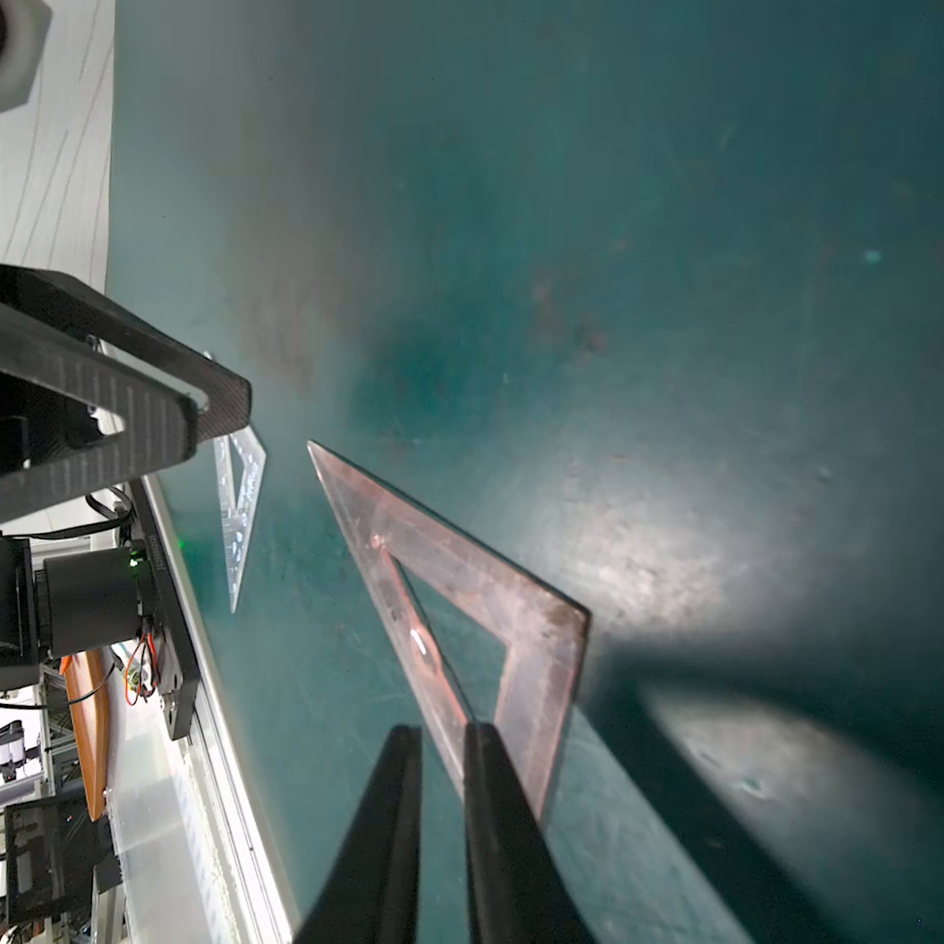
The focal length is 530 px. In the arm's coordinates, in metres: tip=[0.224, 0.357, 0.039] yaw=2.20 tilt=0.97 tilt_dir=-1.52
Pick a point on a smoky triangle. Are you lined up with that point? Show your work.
Smoky triangle: at (541, 639)
Going straight down, the gripper lands at: (539, 713)
Offset right in the picture: about 0.000 m
Offset up in the picture: about 0.015 m
Picture right, in the arm's axes = (cos(yaw), sin(yaw)) = (cos(2.20), sin(2.20)) = (-0.589, 0.808)
Picture up, in the arm's axes = (-sin(yaw), cos(yaw)) = (-0.808, -0.589)
Move = offset right * picture right + offset up * picture up = 0.000 * (-0.589, 0.808) + 0.015 * (-0.808, -0.589) = (-0.012, -0.009) m
New position = tip + move = (0.224, 0.357) + (-0.012, -0.009) = (0.212, 0.348) m
Distance to move = sqrt((-0.012)^2 + (-0.009)^2) = 0.015 m
Lined up (within 0.02 m)? 0.015 < 0.02, so yes
